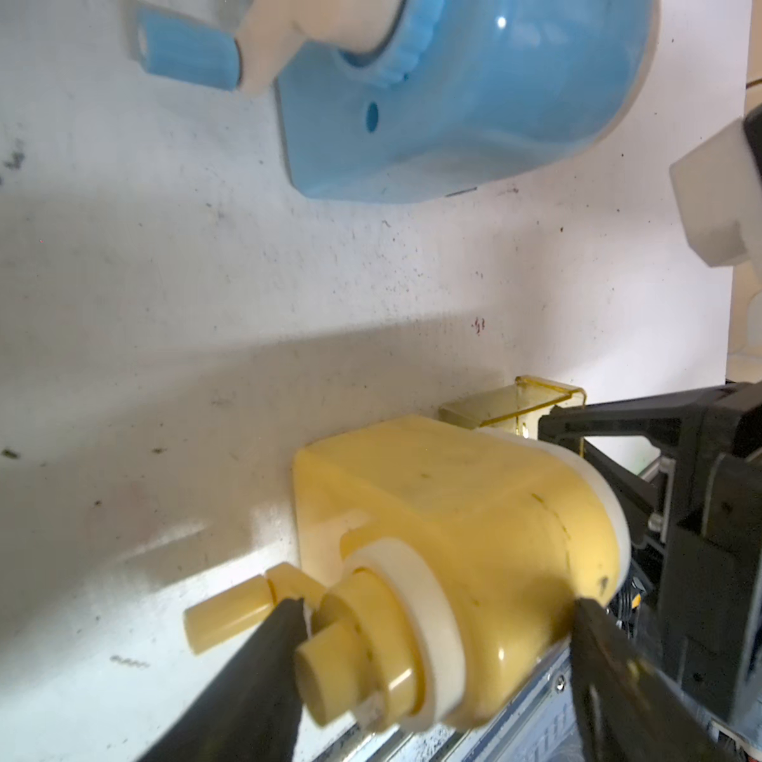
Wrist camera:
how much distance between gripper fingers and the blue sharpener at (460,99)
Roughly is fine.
10 cm.

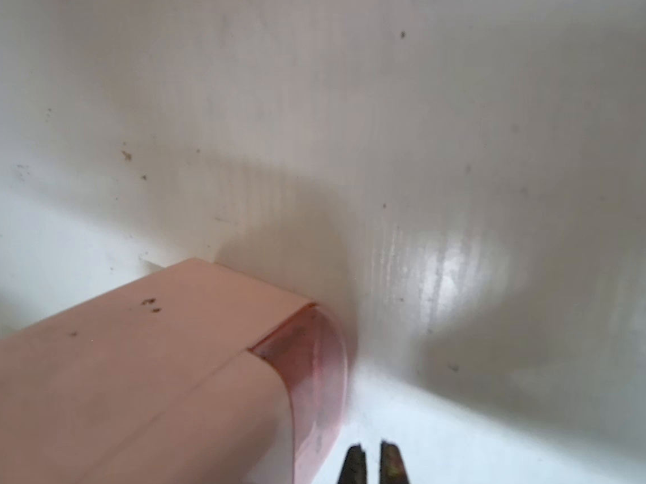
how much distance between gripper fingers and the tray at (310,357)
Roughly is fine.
3 cm.

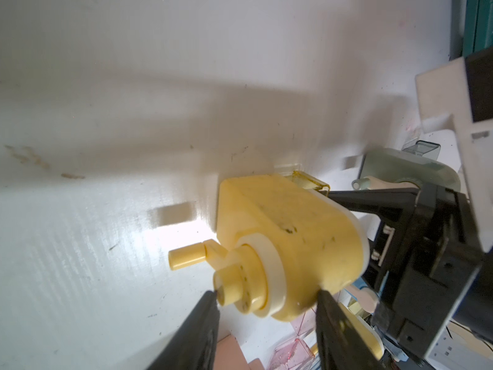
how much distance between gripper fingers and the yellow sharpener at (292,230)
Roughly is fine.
3 cm.

